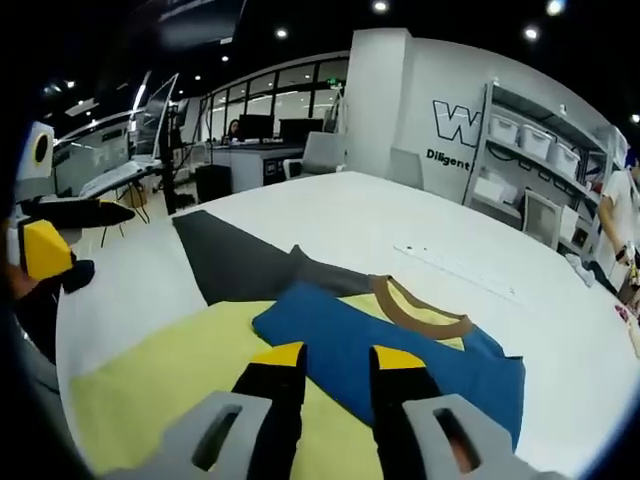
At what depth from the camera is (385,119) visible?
1.908m

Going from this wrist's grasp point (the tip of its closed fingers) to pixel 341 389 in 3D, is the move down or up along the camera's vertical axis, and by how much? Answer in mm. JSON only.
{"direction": "down", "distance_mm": 55}

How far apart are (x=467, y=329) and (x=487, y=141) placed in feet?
7.560

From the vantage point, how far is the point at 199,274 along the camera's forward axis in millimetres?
241

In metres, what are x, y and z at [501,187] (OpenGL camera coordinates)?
(1.465, 0.553, -1.337)

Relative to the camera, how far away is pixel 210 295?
0.703ft

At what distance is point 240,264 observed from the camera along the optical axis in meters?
0.271

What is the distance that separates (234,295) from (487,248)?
1.745ft

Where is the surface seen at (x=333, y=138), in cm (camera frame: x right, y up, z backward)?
(1.0, 118.4, -199.6)

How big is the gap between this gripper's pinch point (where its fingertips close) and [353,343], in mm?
61

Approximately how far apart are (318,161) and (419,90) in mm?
1509

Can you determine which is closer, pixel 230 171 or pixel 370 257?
pixel 370 257

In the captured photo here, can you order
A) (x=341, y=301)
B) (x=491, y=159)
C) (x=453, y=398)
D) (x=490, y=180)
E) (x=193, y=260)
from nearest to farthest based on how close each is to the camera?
(x=453, y=398) < (x=341, y=301) < (x=193, y=260) < (x=490, y=180) < (x=491, y=159)

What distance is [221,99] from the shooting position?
12.458 ft

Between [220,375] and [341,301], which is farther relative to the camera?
[341,301]

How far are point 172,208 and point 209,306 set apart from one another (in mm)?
602

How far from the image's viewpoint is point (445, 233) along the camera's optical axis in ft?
1.481

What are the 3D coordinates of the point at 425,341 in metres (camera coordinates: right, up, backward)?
(0.095, -0.092, -0.187)

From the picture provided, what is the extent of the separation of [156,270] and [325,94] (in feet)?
11.789

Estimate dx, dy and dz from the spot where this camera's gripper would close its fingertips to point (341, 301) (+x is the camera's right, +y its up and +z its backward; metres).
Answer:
(-0.001, 0.000, -0.098)

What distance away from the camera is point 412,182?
1.735m

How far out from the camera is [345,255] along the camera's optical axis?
12.73 inches

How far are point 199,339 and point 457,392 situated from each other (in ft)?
0.795

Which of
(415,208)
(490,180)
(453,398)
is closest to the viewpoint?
(453,398)

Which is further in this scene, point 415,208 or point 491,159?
point 491,159

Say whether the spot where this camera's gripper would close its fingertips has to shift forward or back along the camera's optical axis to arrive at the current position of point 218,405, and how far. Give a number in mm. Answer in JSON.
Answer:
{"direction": "back", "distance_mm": 78}

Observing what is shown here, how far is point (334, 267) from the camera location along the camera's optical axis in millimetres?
282
